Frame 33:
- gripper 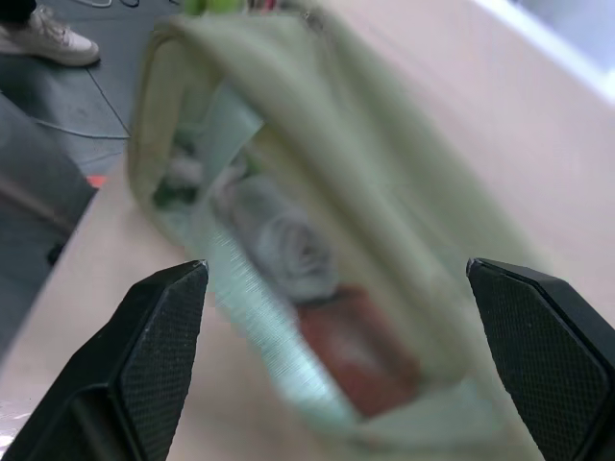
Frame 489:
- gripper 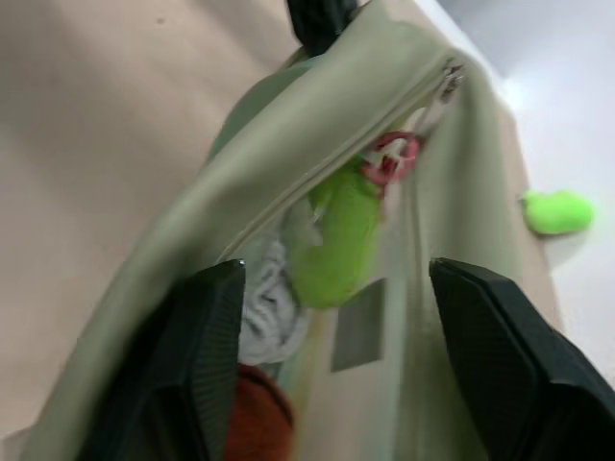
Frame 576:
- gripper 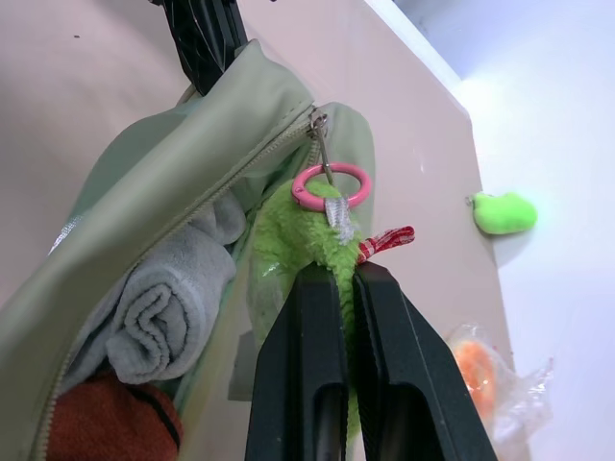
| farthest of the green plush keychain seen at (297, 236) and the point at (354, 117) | the point at (354, 117) |
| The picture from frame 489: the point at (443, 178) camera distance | 115 millimeters |
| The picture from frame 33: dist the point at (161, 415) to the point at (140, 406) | 8 millimeters |
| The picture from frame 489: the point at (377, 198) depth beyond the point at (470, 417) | 57 millimeters |
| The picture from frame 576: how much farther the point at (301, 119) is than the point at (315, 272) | 24 millimeters |
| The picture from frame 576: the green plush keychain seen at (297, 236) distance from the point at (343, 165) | 25 millimeters |
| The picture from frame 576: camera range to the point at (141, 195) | 86 millimeters |
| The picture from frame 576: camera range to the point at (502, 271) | 625 millimeters |
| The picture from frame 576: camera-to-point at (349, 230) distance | 91 millimeters |
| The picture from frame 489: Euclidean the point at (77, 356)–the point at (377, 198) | 100 millimeters |
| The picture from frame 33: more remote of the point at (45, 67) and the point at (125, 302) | the point at (45, 67) |
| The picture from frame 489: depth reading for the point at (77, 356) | 62 millimeters |
